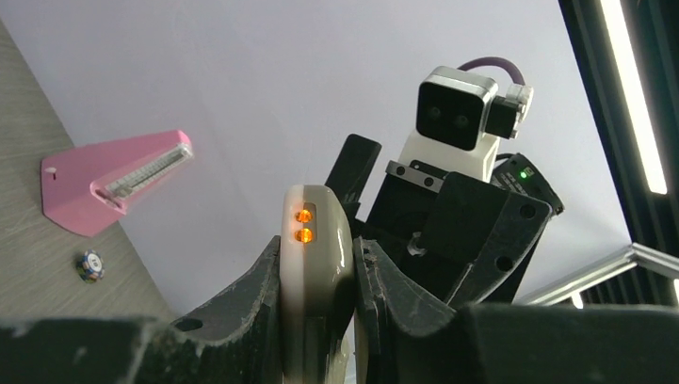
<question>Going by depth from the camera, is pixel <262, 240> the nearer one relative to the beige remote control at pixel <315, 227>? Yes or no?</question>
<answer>No.</answer>
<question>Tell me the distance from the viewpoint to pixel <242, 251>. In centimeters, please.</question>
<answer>79.0 centimeters.</answer>
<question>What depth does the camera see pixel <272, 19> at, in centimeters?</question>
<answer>72.6 centimeters.</answer>
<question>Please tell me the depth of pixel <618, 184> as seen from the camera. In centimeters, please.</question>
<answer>261.4 centimeters.</answer>
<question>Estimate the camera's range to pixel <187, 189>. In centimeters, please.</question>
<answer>75.6 centimeters.</answer>
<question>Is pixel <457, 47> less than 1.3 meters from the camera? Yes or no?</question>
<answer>Yes.</answer>
